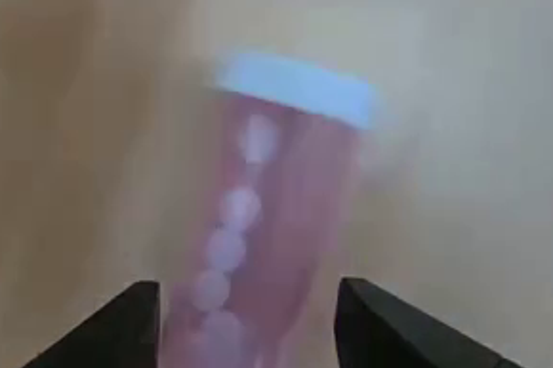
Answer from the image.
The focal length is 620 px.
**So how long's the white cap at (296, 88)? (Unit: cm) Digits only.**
3.0

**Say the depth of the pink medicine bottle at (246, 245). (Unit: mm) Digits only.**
118

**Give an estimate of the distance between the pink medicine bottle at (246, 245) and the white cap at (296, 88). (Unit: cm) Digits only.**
3.1

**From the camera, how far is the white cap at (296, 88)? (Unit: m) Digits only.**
0.116

